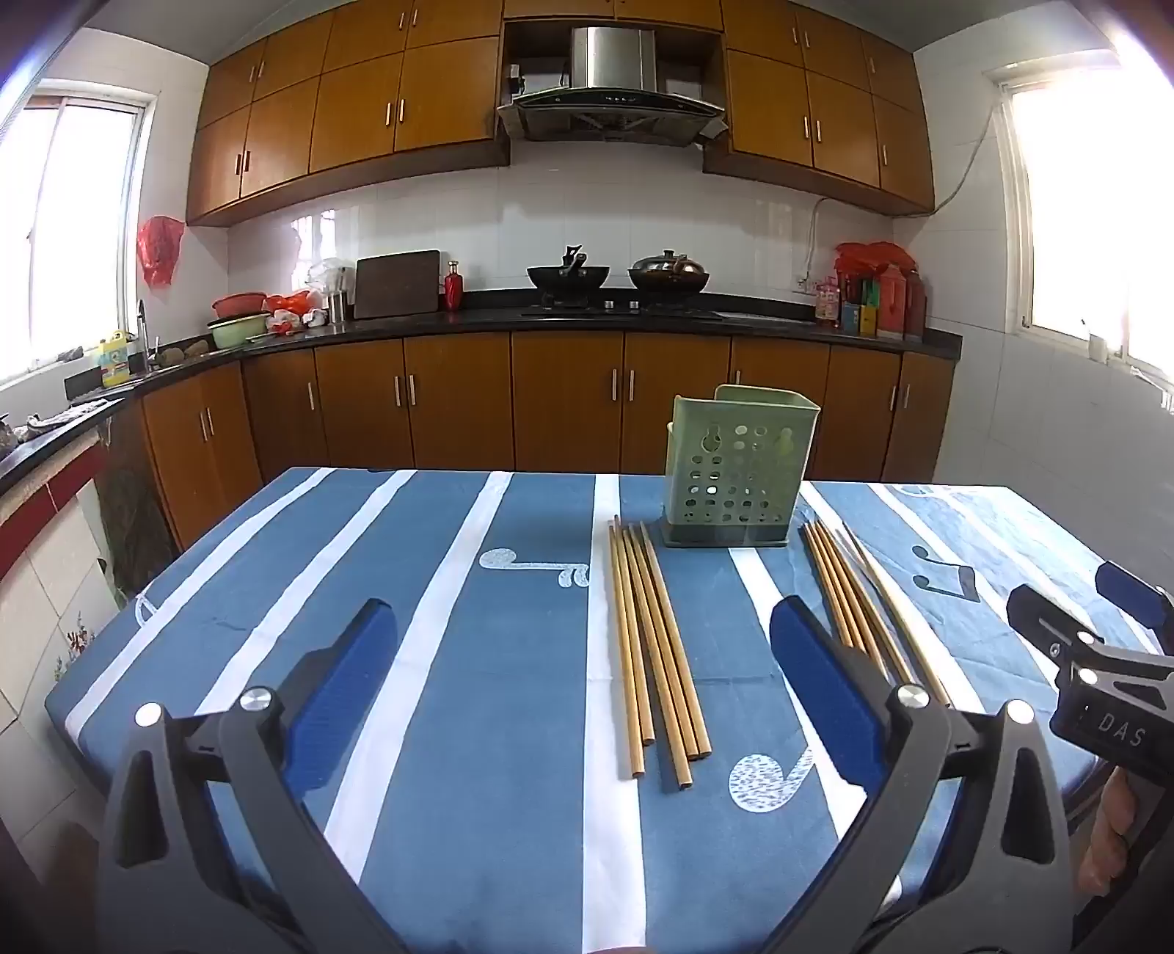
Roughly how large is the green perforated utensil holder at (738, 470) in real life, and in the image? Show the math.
Real span ≈ 15.3 cm
Opposite edges: (734, 547), (747, 385)
Apparent span = √((747 − 734)² + (547 − 385)²) = 163 px
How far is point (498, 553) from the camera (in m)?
0.39
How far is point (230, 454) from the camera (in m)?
1.32
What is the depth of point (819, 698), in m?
0.08
